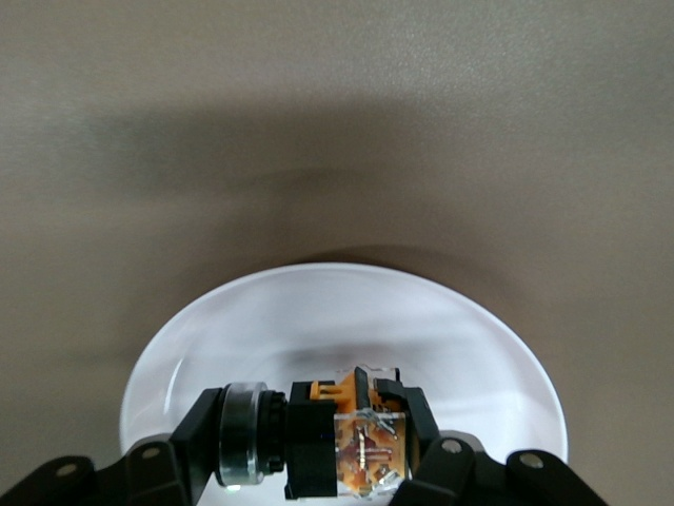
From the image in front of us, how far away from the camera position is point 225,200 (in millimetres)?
142

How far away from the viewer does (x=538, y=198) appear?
0.14 m

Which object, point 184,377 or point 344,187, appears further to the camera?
point 184,377

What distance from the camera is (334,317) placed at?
0.489 ft

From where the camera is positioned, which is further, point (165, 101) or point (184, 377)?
point (184, 377)

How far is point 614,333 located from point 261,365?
0.439ft

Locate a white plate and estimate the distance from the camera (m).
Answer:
(211, 327), 0.151 m

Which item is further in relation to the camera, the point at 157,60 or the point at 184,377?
the point at 184,377

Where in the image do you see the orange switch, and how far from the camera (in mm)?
(342, 443), 132 mm

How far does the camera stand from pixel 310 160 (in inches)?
5.40

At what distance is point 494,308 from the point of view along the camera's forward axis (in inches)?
5.92

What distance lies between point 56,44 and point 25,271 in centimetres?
8.3

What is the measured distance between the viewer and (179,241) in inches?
5.82

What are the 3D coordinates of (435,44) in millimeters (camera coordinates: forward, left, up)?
(124, -29, 64)

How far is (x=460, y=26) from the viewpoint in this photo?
0.12 m

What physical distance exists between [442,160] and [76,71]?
12.3 centimetres

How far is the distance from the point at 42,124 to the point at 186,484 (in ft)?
0.41

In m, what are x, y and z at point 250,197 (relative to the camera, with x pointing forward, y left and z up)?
(0.142, 0.031, 0.020)

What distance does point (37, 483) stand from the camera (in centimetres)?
9.7
